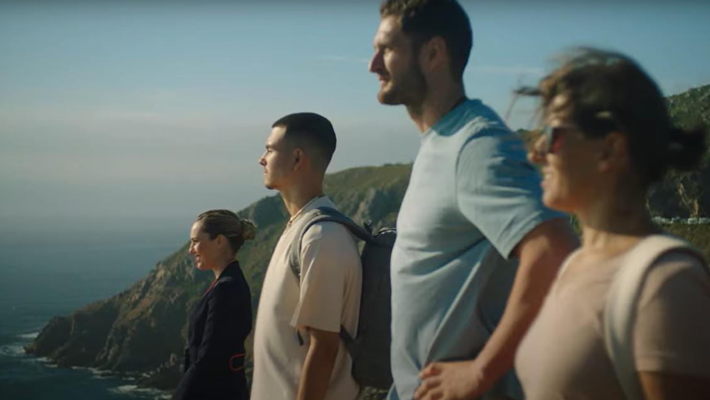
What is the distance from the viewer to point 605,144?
7.56 ft

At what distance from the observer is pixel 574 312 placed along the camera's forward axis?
226 centimetres

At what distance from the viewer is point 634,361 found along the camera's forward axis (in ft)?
6.85

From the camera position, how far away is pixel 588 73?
2351mm

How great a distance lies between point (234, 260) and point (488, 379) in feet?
12.4

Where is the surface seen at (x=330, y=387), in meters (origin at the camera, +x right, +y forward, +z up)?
(-0.15, 4.79, -1.15)

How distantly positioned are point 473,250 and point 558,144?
0.88 meters

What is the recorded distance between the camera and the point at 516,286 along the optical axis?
2.91 m

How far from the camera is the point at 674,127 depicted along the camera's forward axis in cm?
230

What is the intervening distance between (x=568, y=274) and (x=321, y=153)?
3.16m

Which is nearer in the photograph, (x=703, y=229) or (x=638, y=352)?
(x=638, y=352)

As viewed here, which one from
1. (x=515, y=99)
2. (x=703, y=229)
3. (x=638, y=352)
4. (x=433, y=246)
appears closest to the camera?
(x=638, y=352)

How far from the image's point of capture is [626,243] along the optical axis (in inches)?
89.6

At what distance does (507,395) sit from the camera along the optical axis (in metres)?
3.12

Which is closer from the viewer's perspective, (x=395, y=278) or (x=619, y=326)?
(x=619, y=326)

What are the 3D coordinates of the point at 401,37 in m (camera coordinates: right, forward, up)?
(0.22, 3.68, 0.77)

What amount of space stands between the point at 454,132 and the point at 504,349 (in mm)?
999

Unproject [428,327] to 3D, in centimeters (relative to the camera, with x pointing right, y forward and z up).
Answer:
(31, 325, -53)

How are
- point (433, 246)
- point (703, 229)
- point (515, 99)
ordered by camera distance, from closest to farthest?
point (515, 99) < point (433, 246) < point (703, 229)

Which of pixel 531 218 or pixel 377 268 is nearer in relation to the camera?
pixel 531 218

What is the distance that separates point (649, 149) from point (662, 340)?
1.88ft

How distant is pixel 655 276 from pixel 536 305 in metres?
0.86

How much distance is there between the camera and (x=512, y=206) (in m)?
2.95
